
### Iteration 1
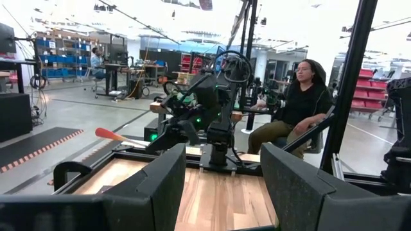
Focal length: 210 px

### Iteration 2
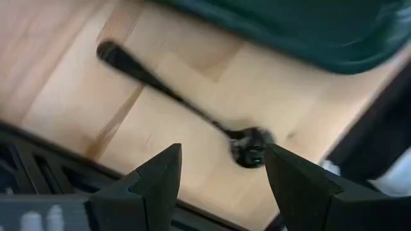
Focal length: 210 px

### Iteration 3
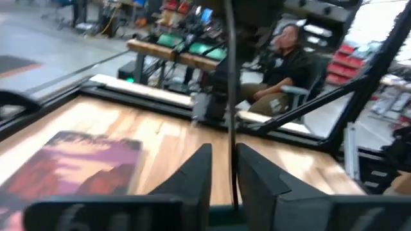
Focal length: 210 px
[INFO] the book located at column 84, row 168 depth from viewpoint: 0.32 m
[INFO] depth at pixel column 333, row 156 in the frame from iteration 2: 0.23 m
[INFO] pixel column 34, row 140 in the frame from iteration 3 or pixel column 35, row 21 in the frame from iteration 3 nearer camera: pixel column 34, row 140 in the frame from iteration 3
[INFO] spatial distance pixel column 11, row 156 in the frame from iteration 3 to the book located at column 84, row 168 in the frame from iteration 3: 0.11 m
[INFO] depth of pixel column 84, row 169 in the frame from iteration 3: 0.32 m
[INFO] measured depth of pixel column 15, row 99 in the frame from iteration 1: 2.70 m
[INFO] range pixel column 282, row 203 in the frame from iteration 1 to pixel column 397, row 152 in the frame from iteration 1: 0.82 m
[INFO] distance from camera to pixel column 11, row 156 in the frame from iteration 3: 0.31 m
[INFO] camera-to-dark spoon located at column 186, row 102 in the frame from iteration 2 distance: 0.17 m
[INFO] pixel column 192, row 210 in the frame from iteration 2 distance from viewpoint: 0.20 m
